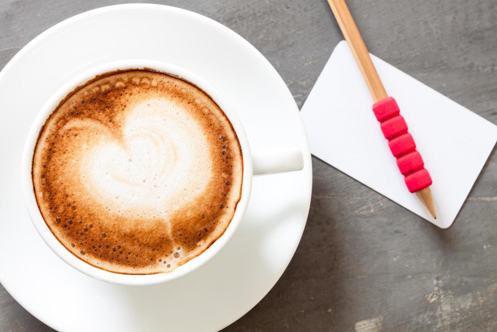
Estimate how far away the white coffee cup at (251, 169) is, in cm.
41.5
